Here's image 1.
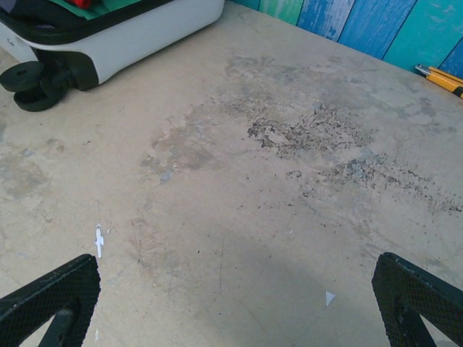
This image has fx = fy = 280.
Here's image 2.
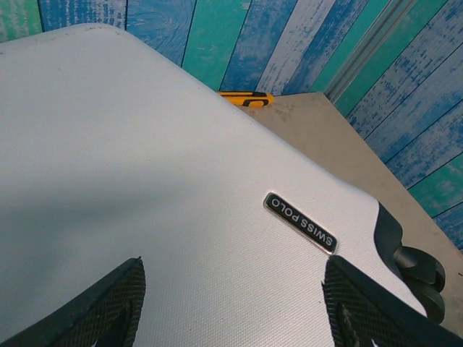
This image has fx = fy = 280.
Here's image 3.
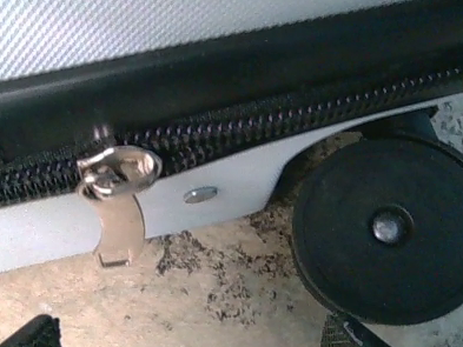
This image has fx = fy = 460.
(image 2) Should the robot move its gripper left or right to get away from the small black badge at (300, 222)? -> left
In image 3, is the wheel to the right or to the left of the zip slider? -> right
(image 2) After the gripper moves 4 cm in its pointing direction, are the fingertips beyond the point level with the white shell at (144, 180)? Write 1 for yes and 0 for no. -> 0
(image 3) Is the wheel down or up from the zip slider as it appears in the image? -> down
